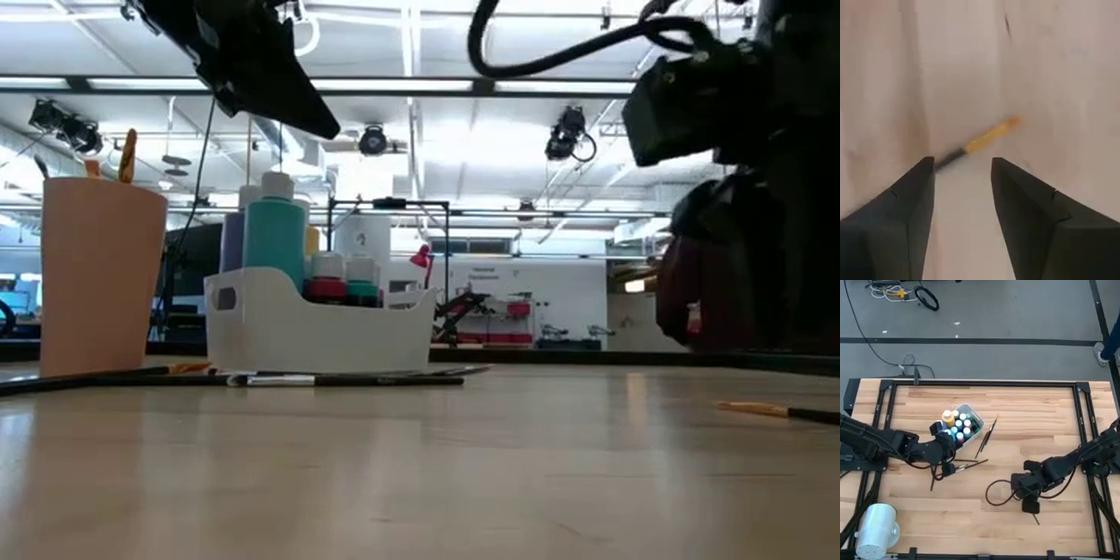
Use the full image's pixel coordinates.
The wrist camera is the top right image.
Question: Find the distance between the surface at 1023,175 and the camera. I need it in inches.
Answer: 3.4

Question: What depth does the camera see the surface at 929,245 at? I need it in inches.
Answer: 6.1

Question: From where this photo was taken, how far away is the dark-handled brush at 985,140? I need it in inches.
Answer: 5.6

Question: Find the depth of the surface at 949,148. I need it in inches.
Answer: 5.6

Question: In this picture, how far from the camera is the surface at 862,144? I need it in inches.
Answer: 5.5

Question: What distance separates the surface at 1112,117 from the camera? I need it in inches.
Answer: 5.6

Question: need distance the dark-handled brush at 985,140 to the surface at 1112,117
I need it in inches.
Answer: 2.6

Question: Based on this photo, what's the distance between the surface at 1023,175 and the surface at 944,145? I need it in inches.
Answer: 2.5

